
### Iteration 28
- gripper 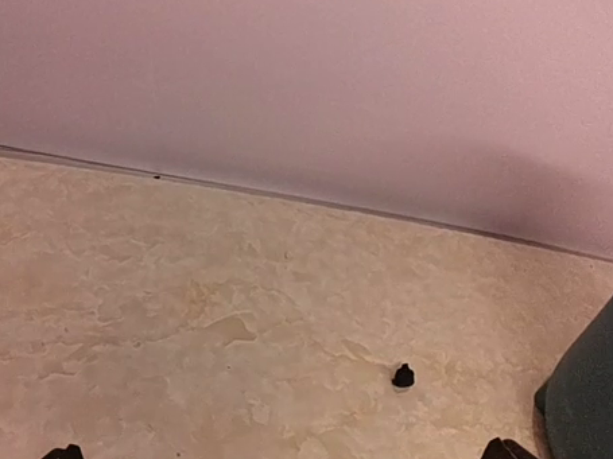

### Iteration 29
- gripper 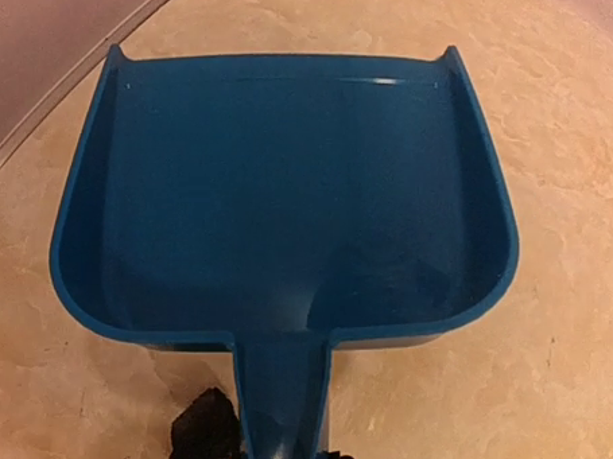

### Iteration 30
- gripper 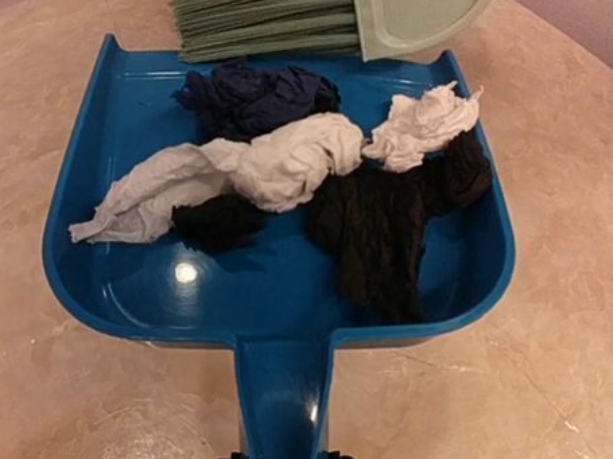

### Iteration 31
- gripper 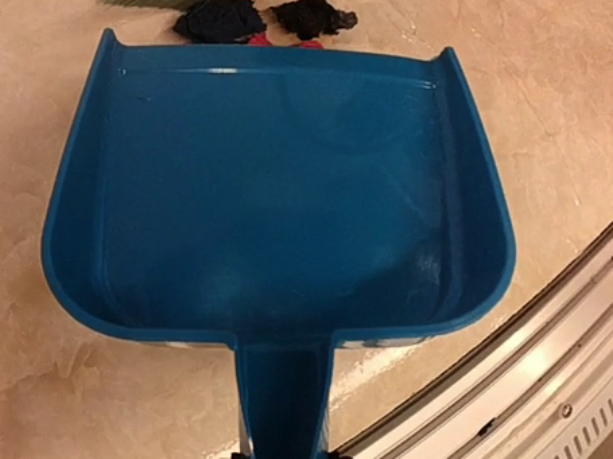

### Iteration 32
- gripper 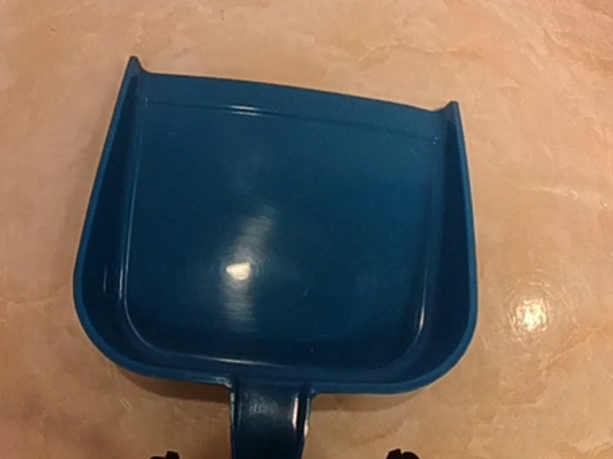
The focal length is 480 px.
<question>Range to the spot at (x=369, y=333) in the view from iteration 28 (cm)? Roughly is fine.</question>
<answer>43 centimeters</answer>
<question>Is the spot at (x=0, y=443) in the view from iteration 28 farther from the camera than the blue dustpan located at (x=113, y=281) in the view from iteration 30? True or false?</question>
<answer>True</answer>
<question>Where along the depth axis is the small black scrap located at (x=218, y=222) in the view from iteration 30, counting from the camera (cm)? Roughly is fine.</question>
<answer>12 centimeters</answer>
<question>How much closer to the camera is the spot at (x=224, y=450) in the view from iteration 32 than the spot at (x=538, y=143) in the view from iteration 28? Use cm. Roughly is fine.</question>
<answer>44 centimeters</answer>
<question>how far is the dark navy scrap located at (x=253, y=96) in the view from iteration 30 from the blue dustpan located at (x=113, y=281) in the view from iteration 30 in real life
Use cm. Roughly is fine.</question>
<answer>6 centimeters</answer>
